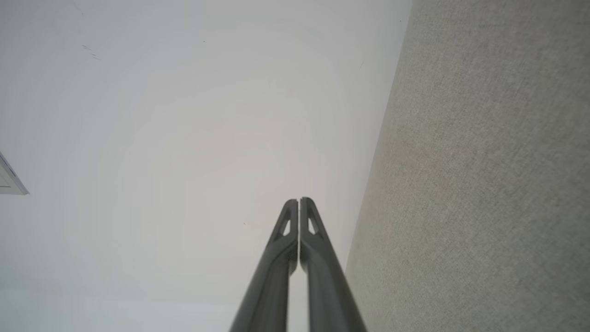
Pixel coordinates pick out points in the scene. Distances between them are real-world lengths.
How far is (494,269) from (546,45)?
0.15 meters

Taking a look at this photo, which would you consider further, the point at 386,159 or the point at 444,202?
the point at 386,159

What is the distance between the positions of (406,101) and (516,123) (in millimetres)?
170

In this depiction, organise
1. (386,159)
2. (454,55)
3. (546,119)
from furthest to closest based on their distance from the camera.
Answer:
(386,159), (454,55), (546,119)

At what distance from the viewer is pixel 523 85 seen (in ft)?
0.45

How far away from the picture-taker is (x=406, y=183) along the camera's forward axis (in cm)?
28.3

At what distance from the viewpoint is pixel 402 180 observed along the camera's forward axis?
0.29 metres

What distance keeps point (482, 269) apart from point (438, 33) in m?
0.23

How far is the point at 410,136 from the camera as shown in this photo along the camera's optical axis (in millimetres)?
281

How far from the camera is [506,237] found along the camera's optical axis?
0.481 feet

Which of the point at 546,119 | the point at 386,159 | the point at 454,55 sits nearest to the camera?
the point at 546,119

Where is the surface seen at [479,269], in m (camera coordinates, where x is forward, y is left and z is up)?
(0.168, -0.140, -0.079)

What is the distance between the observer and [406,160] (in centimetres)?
28.7

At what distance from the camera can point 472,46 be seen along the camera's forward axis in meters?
0.18

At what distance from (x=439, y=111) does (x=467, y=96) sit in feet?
0.12

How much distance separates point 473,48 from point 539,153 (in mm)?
105

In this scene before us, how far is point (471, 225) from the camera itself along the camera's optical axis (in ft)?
0.58

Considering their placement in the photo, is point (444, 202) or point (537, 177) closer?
point (537, 177)

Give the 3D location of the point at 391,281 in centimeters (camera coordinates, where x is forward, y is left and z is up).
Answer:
(32.2, -13.7, -16.6)

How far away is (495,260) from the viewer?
0.15 meters

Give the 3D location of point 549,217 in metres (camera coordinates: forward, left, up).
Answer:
(0.121, -0.143, -0.030)

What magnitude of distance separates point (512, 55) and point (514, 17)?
2.6 cm

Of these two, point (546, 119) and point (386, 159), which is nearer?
point (546, 119)
